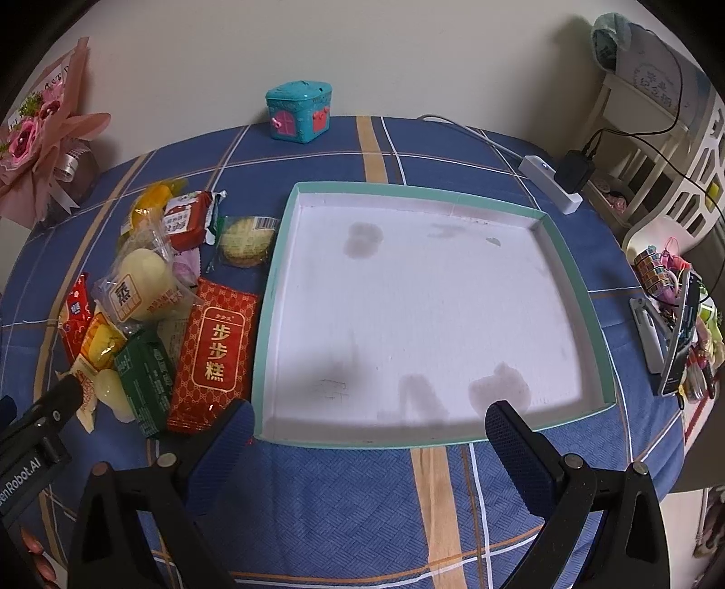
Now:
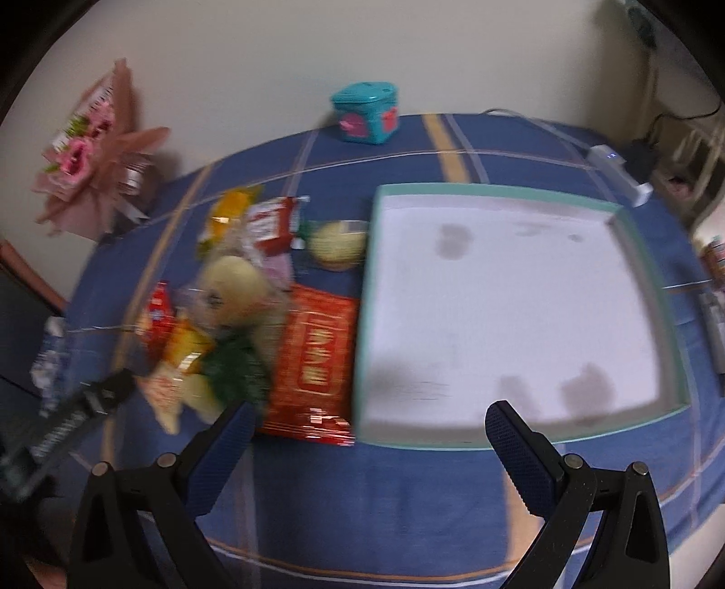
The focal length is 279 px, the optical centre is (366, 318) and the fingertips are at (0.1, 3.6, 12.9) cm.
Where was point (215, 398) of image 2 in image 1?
[123, 394]
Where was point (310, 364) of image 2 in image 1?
[210, 360]
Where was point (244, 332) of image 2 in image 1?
[150, 327]
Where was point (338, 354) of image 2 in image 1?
[237, 349]
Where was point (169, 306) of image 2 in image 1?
[86, 298]
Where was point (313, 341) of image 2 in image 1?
[215, 337]
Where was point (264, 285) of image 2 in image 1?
[170, 279]
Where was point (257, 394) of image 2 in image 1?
[162, 390]
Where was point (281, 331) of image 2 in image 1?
[186, 326]
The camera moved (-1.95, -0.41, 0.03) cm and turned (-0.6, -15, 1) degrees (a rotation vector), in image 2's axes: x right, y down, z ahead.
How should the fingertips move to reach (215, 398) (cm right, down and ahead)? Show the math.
Same point in image 1: (123, 394)
Lens distortion: too large to triangulate
Estimated depth ~ 18.2 cm
Right of the camera ~ -11.5 cm
Down from the camera ~ 6.0 cm
Offset = (right, down, depth) - fingertips = (-11.5, 6.0, 18.2) - (0.1, 3.6, 12.9) = (-11.6, 2.4, 5.3) cm
Between the fingers? no
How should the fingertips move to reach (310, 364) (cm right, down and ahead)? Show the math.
Same point in image 1: (210, 360)
Lens distortion: too large to triangulate
Estimated depth ~ 18.8 cm
Right of the camera ~ -3.9 cm
Down from the camera ~ 3.2 cm
Offset = (right, down, depth) - fingertips = (-3.9, 3.2, 18.8) - (0.1, 3.6, 12.9) = (-4.0, -0.4, 5.9) cm
Between the fingers? no
